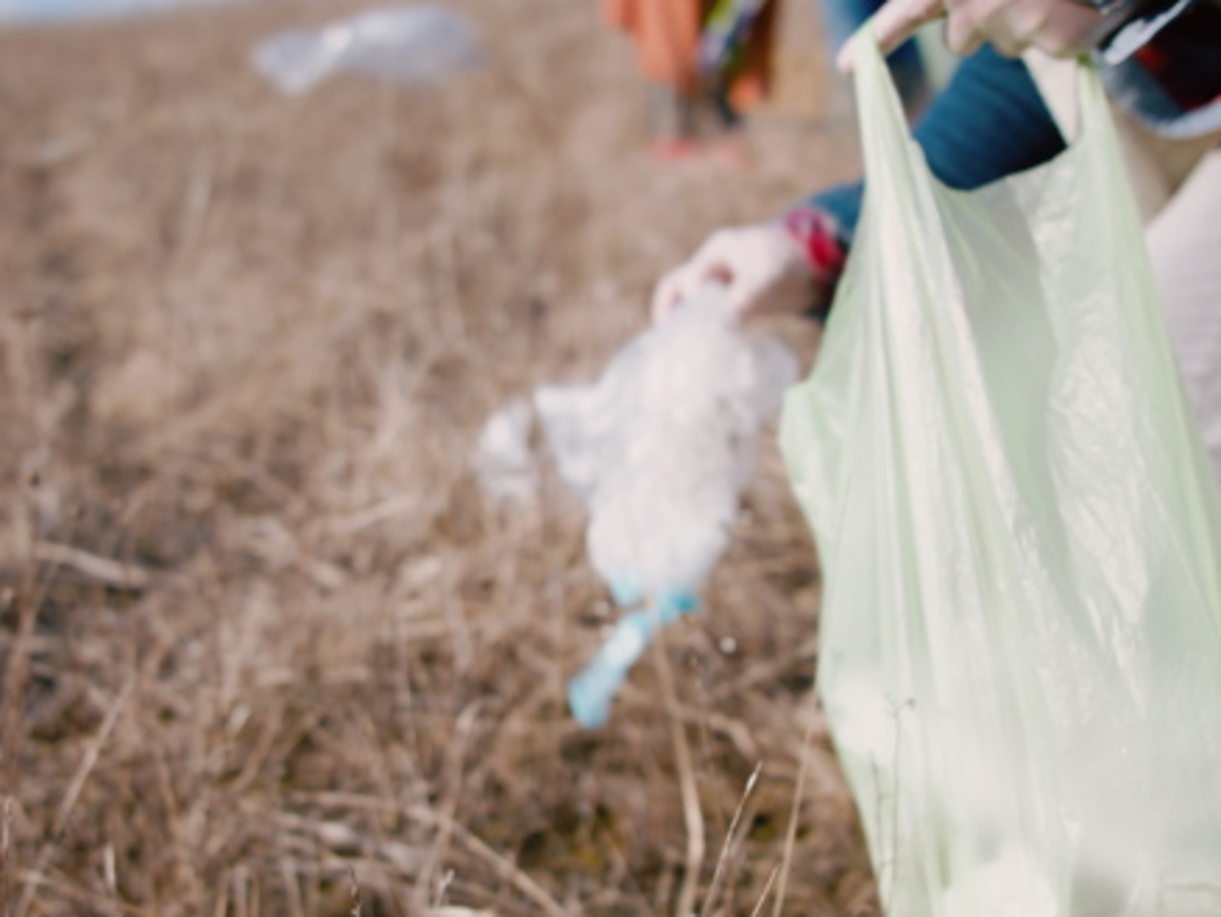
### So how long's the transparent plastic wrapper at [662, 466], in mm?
352 mm

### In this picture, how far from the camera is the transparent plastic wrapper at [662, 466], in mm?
894 mm

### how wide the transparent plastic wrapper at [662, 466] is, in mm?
158 mm

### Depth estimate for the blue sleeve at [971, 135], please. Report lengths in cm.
79.9 cm

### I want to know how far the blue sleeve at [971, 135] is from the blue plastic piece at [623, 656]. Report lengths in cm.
45.9 cm

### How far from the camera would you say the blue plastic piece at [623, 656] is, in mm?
907 mm

